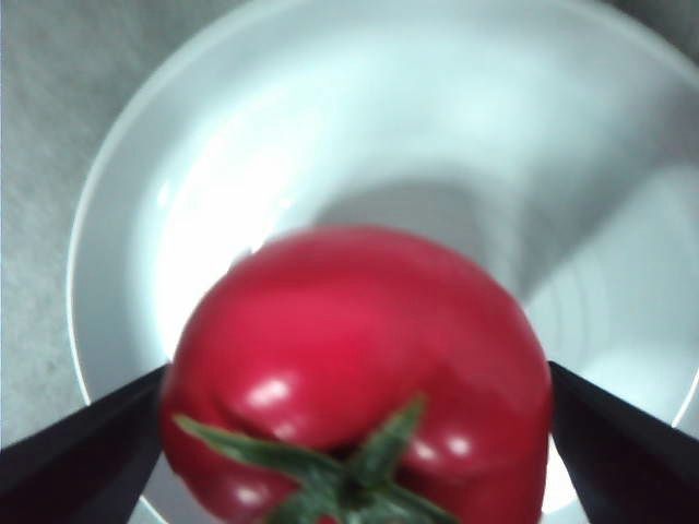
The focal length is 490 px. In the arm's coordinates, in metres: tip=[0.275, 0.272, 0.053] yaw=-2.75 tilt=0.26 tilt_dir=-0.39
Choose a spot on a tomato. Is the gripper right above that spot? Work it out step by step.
Tomato: pixel (350, 326)
Where the gripper would land: (362, 378)
Error right in the picture ≈ 0.003 m
Error up in the picture ≈ 0.027 m
Picture right, in the arm's axes = (cos(yaw), sin(yaw)) = (cos(-2.75), sin(-2.75)) = (-0.924, -0.382)
Picture up, in the arm's axes = (-sin(yaw), cos(yaw)) = (0.382, -0.924)
Move = error right × picture right + error up × picture up = 0.003 × (-0.924, -0.382) + 0.027 × (0.382, -0.924) = (0.008, -0.026) m
Target = tip + move = (0.275, 0.272) + (0.008, -0.026) = (0.283, 0.246) m
Distance to move = √(0.008² + (-0.026)²) = 0.027 m
Lined up (within 0.02 m)? 0.027 ≥ 0.02, so no
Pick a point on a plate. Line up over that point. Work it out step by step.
Plate: pixel (360, 108)
Where the gripper would land: (362, 378)
Error right in the picture ≈ -0.004 m
Error up in the picture ≈ 0.068 m
Picture right, in the arm's axes = (cos(yaw), sin(yaw)) = (cos(-2.75), sin(-2.75)) = (-0.924, -0.382)
Picture up, in the arm's axes = (-sin(yaw), cos(yaw)) = (0.382, -0.924)
Move = error right × picture right + error up × picture up = -0.004 × (-0.924, -0.382) + 0.068 × (0.382, -0.924) = (0.030, -0.061) m
Target = tip + move = (0.275, 0.272) + (0.030, -0.061) = (0.305, 0.211) m
Distance to move = √(0.030² + (-0.061)²) = 0.068 m
Lined up before the move (within 0.02 m)? 0.068 ≥ 0.02, so no
